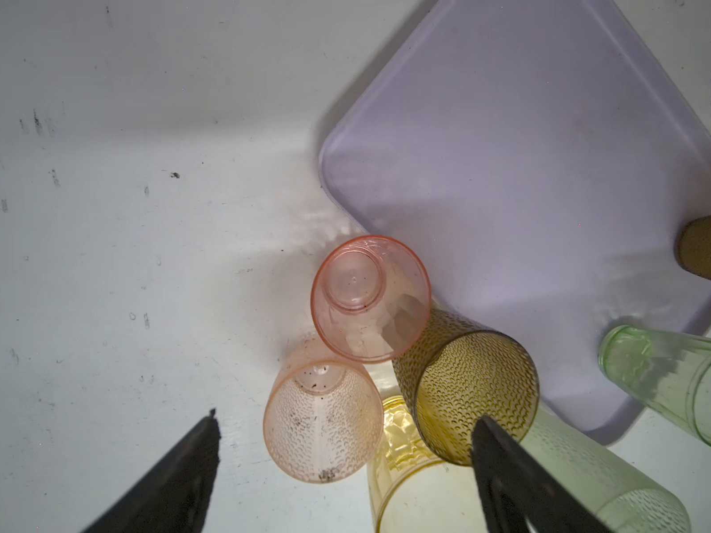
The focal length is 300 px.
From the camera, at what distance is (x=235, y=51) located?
0.720 feet

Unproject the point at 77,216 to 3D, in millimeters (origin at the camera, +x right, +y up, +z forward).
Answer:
(-209, 35, 215)

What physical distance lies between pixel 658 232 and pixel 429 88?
0.835ft

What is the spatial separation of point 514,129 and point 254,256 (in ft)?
0.788

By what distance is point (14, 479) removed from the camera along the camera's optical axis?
0.231m

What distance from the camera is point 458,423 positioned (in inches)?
8.33

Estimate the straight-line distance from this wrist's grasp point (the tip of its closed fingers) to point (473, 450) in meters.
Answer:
0.042

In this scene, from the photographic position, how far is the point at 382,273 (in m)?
0.245

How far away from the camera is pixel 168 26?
21.1 centimetres

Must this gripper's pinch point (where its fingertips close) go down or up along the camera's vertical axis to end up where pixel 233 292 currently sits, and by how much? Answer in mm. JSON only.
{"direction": "up", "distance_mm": 29}

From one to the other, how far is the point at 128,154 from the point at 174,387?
0.572 ft

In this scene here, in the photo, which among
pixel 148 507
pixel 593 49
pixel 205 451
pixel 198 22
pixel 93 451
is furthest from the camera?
pixel 593 49

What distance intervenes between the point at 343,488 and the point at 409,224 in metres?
0.231

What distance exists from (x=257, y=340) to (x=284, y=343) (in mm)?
23

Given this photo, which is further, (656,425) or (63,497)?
(656,425)

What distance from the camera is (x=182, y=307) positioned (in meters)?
0.235

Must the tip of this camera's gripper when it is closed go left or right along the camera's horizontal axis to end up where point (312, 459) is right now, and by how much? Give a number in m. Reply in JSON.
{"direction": "left", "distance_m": 0.024}

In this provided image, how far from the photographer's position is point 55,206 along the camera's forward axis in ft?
0.697

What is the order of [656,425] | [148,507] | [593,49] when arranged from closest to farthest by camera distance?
[148,507], [593,49], [656,425]

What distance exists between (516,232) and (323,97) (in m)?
0.196

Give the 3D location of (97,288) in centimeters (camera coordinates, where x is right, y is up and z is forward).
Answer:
(-19.9, -1.6, 22.4)

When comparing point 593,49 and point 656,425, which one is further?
point 656,425

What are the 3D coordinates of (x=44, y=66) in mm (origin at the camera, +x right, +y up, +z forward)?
(-222, 133, 201)

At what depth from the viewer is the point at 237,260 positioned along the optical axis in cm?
23.7

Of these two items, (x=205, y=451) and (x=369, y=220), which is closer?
(x=205, y=451)

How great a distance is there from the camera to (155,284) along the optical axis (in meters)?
0.230

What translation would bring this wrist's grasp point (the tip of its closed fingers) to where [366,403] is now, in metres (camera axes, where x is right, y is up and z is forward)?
(0.012, -0.041, 0.119)
